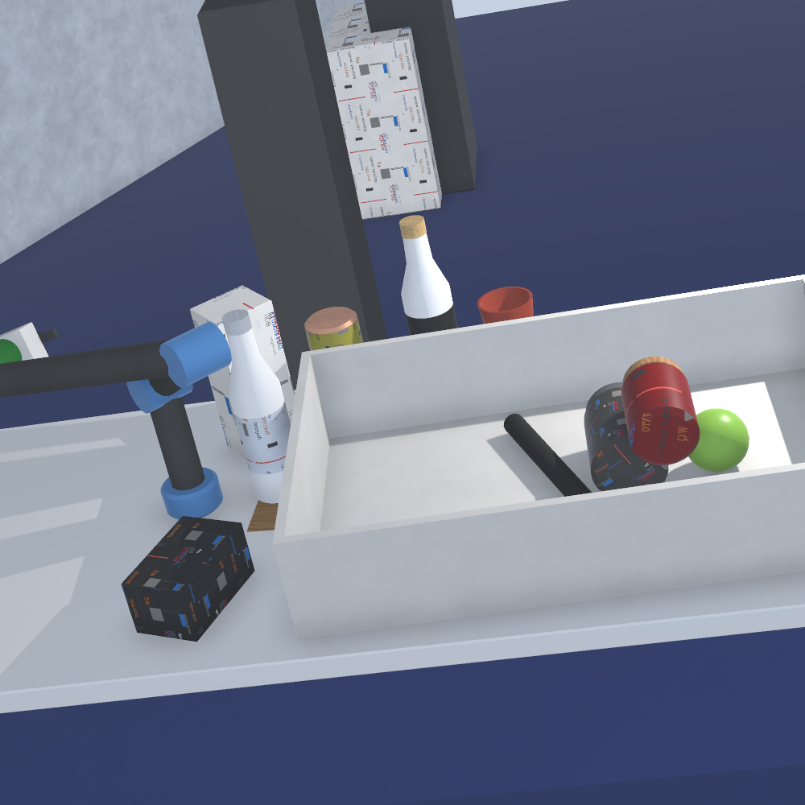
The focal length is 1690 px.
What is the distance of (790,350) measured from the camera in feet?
6.522

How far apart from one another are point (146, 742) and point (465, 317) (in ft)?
5.066

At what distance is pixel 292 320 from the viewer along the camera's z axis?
3469 mm

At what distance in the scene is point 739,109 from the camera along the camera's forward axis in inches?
195.11

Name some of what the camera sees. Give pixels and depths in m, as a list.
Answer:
- jar (659, 411): 1.708 m

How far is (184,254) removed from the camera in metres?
4.785

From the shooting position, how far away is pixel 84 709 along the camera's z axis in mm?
3066

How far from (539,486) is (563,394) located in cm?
17.8

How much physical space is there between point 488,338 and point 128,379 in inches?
16.88

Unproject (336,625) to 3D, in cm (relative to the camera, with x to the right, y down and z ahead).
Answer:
(-6.7, 22.5, 171.7)

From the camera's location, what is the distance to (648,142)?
4867mm

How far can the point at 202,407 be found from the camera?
7.222 ft

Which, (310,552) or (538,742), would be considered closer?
(310,552)

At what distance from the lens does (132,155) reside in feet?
17.537

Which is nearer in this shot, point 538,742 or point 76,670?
point 76,670

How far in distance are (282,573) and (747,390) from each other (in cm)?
62.7

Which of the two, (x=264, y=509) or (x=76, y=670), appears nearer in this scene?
(x=76, y=670)

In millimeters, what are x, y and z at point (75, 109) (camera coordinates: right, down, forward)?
(-989, -884, 5123)
